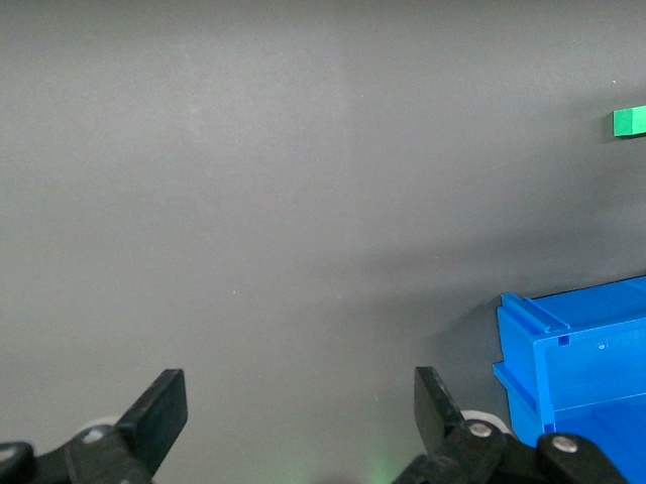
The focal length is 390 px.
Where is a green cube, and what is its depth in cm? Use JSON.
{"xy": [630, 121], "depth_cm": 52.2}
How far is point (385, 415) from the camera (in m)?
0.644
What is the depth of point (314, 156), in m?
0.553
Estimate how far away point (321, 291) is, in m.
0.596
